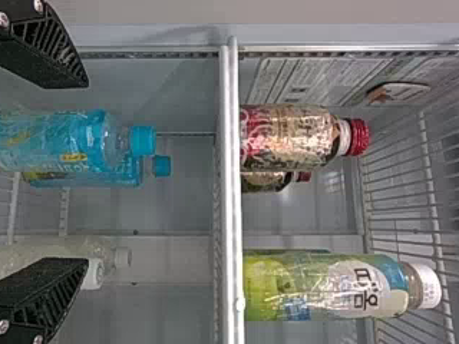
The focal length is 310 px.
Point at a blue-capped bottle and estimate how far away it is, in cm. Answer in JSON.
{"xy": [13, 141], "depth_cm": 29.4}
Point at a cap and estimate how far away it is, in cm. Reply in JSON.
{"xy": [142, 135], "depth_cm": 30.5}
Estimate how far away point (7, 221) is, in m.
0.421
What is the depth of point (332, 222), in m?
0.597
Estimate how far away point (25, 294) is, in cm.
12.0
